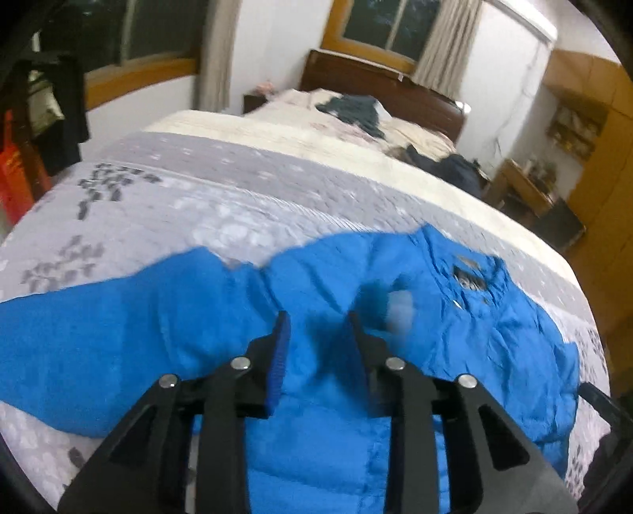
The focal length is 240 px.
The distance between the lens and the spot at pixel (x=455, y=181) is 621mm.
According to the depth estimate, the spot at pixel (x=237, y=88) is 1873mm from the camera.
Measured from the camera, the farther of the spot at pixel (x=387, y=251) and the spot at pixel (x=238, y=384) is the spot at pixel (x=387, y=251).
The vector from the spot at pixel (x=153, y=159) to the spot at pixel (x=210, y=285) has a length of 338mm.
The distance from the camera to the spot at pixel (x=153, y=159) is 342mm.
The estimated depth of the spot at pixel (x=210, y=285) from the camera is 180mm.
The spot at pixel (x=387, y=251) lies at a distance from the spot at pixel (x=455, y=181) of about 525mm.
